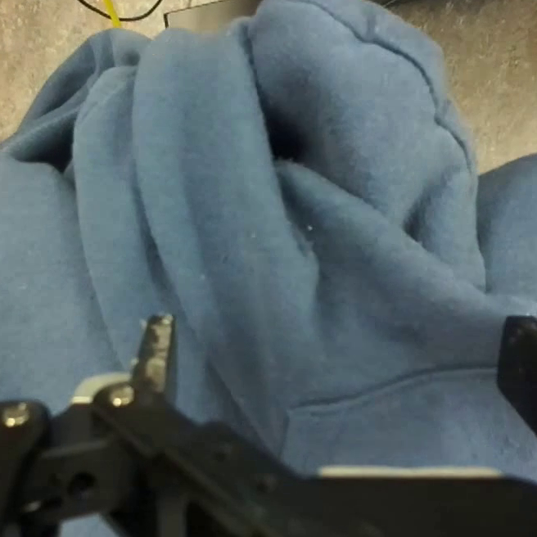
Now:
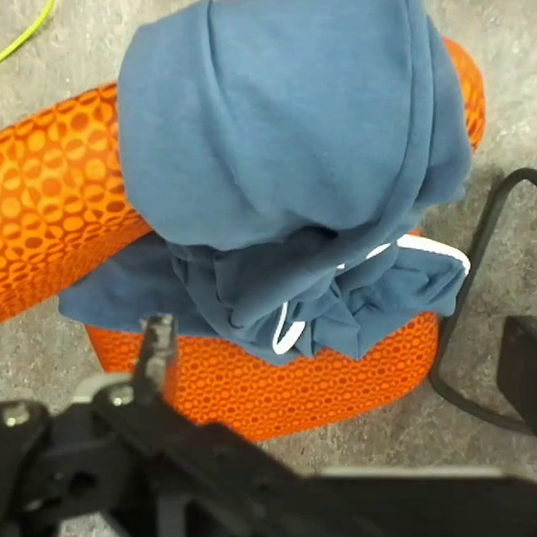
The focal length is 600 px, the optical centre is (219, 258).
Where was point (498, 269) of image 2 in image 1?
out of view
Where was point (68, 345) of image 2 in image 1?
hidden
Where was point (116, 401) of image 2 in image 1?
on the gripper
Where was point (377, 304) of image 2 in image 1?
hidden
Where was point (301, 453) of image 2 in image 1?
out of view
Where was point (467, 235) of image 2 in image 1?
out of view
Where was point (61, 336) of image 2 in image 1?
hidden
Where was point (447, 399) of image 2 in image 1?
out of view
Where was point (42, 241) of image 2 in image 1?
out of view
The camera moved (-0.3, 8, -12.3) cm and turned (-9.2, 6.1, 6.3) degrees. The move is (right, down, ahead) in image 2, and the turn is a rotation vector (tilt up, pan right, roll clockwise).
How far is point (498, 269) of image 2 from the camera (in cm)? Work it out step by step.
Same point in image 1: out of view, so can't triangulate
Depth by eye ≈ 136.6 cm
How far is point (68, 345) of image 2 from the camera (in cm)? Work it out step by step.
Same point in image 1: hidden, so can't triangulate
Depth by eye ≈ 147.0 cm
